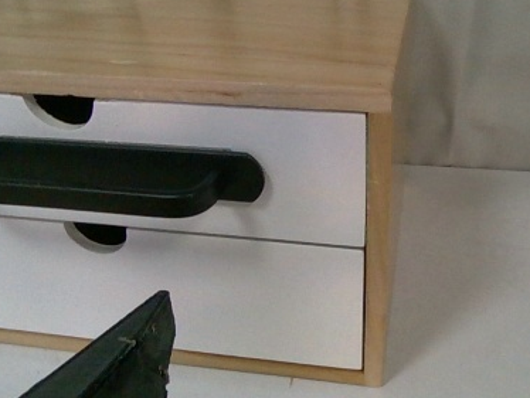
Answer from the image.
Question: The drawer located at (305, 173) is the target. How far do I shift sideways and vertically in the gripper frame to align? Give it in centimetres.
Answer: left 3.0 cm; down 7.0 cm

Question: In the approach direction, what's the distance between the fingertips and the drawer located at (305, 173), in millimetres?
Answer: around 170 mm

